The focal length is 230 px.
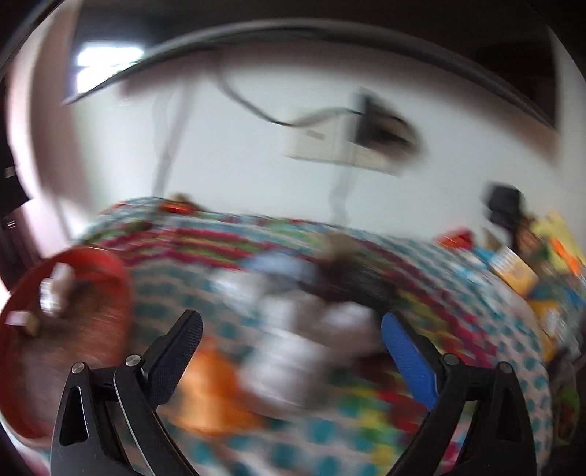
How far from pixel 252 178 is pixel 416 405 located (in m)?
0.415

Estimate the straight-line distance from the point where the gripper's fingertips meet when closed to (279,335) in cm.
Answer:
4.8

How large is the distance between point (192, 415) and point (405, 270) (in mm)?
339

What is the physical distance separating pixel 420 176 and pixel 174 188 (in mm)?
487

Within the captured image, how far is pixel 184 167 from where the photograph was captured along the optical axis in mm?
398

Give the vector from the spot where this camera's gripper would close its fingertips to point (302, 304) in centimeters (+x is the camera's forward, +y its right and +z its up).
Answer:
(6.7, 0.8, -1.3)

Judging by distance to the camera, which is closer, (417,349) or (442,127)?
(417,349)

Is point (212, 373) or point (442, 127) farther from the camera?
point (442, 127)

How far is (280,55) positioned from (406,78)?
20.0 centimetres

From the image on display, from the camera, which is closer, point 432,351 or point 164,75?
point 432,351

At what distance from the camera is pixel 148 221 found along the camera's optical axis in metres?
0.383

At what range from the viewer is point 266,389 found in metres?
0.142

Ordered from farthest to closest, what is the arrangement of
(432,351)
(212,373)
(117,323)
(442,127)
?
(442,127) > (117,323) > (212,373) > (432,351)

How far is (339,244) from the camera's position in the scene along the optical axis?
0.295 meters

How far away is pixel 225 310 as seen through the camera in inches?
9.68

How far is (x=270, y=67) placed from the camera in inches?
10.67

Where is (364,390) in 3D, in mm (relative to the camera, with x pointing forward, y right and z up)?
(177, 69, -136)

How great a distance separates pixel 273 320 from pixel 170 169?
0.394m

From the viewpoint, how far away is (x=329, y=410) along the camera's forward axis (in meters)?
0.162

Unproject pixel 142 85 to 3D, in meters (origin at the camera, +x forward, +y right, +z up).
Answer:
(0.292, -0.307, 0.336)

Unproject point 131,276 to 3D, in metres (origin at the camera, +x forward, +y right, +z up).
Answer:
(0.275, -0.241, -0.042)

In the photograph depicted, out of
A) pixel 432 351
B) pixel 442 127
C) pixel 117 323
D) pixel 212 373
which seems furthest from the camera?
pixel 442 127

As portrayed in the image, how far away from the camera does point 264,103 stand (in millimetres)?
310

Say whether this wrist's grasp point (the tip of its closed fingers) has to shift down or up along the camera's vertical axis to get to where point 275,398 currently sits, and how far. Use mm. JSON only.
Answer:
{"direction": "down", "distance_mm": 74}

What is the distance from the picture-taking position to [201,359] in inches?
5.80

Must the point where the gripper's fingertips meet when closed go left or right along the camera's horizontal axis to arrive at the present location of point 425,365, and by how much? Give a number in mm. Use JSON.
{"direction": "right", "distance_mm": 47}

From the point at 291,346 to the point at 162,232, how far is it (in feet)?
1.110
